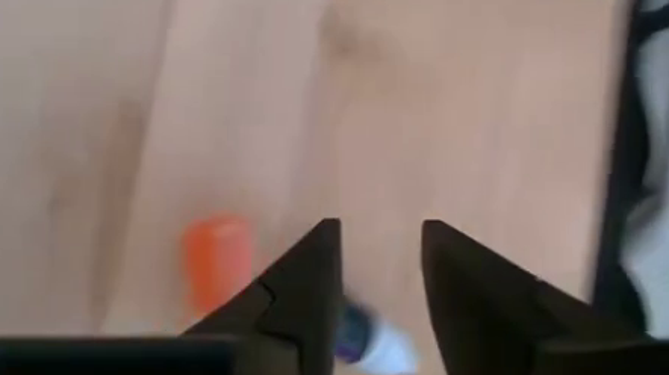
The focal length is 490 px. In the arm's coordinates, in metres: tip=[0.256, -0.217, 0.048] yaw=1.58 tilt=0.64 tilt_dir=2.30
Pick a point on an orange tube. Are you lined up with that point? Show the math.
Orange tube: pixel (215, 260)
Going straight down, the gripper lands at: (285, 227)
Gap right in the picture ≈ -0.024 m
Gap up in the picture ≈ -0.008 m
Picture right, in the arm's axes = (cos(yaw), sin(yaw)) = (cos(1.58), sin(1.58)) = (-0.009, 1.000)
Picture up, in the arm's axes = (-sin(yaw), cos(yaw)) = (-1.000, -0.009)
Move = gap right × picture right + gap up × picture up = -0.024 × (-0.009, 1.000) + (-0.008) × (-1.000, -0.009) = (0.008, -0.024) m
Goal = tip + move = (0.256, -0.217) + (0.008, -0.024) = (0.264, -0.241) m
Length of the move = √(0.008² + (-0.024)²) = 0.025 m
Lined up (within 0.02 m)? 0.025 ≥ 0.02, so no
